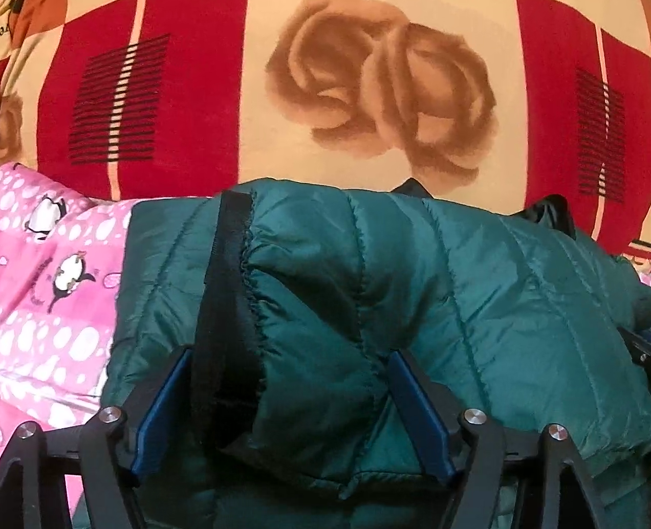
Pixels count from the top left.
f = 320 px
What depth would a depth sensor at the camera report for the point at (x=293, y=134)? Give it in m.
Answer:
Approx. 0.248 m.
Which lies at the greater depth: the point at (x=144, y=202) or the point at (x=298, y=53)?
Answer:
The point at (x=298, y=53).
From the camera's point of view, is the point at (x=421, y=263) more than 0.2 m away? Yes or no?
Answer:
No.
